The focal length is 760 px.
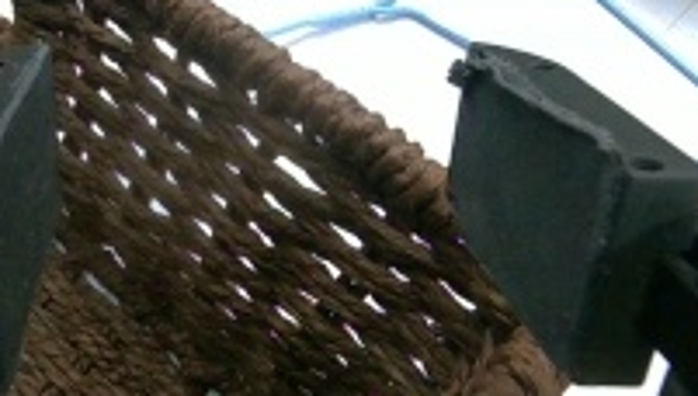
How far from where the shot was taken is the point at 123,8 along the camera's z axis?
15.9 cm

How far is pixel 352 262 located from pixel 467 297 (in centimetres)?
2.3

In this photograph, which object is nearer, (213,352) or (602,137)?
(602,137)

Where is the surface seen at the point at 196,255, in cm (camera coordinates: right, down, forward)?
(-3.8, 1.4, 18.3)

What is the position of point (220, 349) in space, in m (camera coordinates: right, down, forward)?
(-0.035, 0.041, 0.205)

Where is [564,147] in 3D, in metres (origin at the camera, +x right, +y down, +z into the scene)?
(0.024, -0.006, 0.090)

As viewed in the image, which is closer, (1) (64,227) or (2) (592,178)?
(2) (592,178)

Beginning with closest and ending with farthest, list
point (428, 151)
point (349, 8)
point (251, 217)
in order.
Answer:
1. point (251, 217)
2. point (428, 151)
3. point (349, 8)

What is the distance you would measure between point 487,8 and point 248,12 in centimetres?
11.6

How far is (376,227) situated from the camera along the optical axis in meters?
0.138

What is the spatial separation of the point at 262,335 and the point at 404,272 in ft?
0.170

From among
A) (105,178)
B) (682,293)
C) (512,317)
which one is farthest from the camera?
(105,178)

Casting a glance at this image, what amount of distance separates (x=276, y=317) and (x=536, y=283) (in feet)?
0.288

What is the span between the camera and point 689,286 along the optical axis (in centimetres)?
8.2

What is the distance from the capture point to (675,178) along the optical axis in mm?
82

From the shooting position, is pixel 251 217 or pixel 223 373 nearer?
pixel 251 217

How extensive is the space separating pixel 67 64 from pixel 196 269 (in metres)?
0.062

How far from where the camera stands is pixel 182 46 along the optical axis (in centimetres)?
15.1

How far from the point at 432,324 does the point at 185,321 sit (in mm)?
88

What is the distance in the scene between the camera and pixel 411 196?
0.429 ft

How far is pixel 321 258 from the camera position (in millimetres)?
155

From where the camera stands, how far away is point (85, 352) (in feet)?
0.691

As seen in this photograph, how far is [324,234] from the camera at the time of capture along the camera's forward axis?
150 mm
